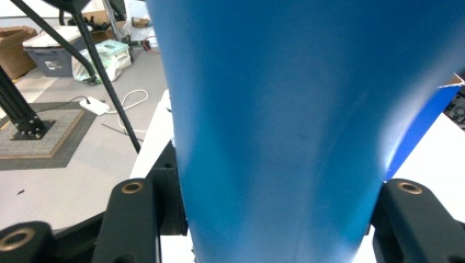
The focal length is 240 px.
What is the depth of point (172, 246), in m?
0.279
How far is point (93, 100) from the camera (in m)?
1.702
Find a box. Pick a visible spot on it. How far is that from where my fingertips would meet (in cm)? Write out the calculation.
Where the fingertips would meet: at (250, 145), depth ≈ 11.2 cm
Box: at (16, 63), depth ≈ 204.0 cm
Forward = object depth − fingertip depth = 204.0 − 11.2 = 192.8 cm
Right of the fingertips ≈ -186.2 cm
Down from the fingertips ≈ -59.3 cm
Distance = √(forward² + right² + down²) = √(192.8² + (-186.2)² + (-59.3)²) = 274.5 cm
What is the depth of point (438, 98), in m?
0.245
